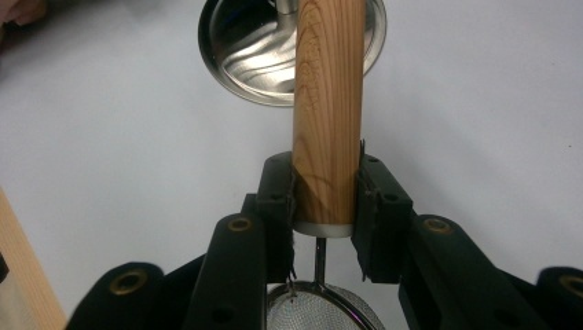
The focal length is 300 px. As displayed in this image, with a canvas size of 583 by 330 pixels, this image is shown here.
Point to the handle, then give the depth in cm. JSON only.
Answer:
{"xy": [327, 103], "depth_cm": 9.1}

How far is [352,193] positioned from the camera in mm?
92

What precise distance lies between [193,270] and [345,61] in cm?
7.1

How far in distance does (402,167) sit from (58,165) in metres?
0.25

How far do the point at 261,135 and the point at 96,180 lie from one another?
123mm

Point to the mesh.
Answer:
(316,311)

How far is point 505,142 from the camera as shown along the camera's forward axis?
199 mm

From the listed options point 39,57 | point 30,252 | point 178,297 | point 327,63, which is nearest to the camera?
point 178,297

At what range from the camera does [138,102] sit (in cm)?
22.9

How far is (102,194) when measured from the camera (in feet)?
0.69

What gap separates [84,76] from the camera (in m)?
0.24

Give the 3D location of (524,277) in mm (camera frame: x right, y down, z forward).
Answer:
(138, 66, 175)

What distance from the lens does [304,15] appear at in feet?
0.31

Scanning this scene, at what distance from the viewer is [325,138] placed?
0.09 meters

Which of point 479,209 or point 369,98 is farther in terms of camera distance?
point 369,98

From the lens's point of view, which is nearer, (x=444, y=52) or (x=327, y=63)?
(x=327, y=63)

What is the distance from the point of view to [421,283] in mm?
65

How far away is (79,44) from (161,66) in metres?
0.08

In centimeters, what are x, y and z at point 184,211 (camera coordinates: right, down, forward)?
(-7.2, 3.2, 20.3)
